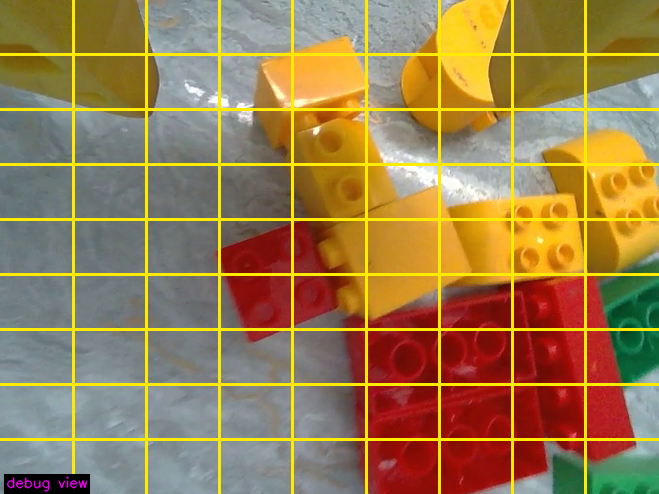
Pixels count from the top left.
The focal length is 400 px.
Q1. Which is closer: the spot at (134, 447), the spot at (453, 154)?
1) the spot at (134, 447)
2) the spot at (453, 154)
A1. 1)

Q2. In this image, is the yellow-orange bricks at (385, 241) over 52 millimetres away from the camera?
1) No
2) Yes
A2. 2)

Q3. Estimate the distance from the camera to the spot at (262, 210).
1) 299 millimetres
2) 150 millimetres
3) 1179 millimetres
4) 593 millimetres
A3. 2)

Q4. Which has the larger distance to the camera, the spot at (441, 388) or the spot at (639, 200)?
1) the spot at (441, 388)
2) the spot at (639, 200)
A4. 2)

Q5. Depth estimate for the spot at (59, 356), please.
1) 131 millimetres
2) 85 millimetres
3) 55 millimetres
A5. 1)

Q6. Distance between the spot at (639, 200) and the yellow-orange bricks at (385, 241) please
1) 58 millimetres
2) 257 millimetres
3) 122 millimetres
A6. 3)

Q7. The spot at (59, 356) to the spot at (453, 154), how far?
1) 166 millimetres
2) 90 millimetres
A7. 1)

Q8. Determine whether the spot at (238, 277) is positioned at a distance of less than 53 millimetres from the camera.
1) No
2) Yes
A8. 1)

